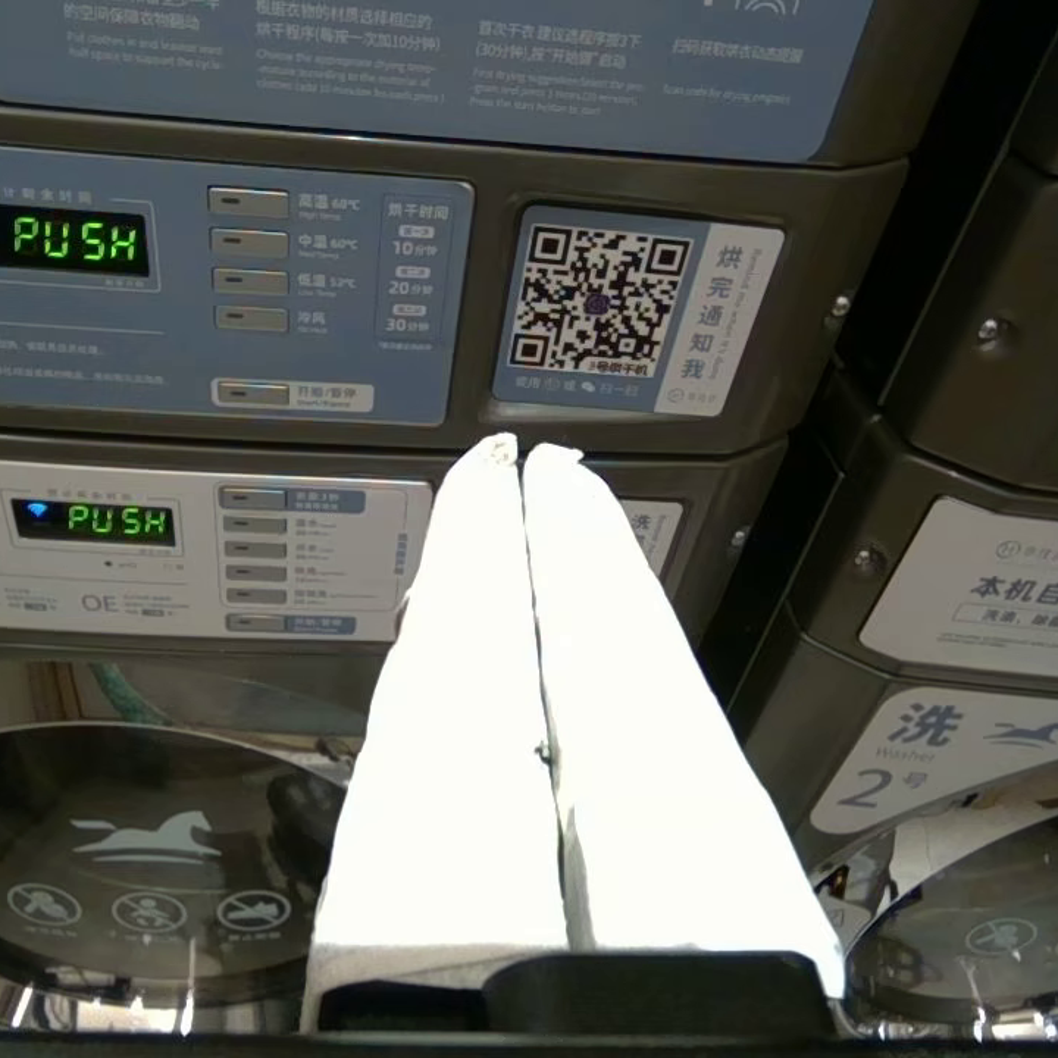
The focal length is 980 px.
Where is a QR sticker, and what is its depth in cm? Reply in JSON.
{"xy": [603, 276], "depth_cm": 37.3}
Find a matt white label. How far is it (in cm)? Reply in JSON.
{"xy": [1027, 597], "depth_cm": 49.2}
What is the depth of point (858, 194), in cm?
36.3
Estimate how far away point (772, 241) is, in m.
0.37
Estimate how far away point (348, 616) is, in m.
0.48
